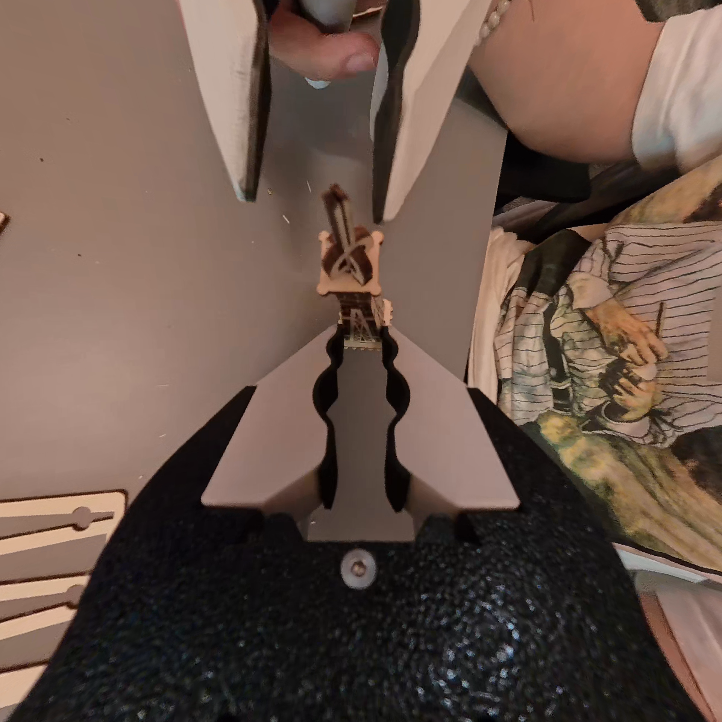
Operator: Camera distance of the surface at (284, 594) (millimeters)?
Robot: 47 millimeters
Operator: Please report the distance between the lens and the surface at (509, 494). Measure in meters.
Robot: 0.066 meters
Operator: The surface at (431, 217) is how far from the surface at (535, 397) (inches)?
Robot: 7.7 inches
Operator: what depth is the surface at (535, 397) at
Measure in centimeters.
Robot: 29.3 centimeters
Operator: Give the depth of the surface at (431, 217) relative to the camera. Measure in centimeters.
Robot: 22.9 centimeters
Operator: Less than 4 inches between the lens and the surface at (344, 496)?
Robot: no
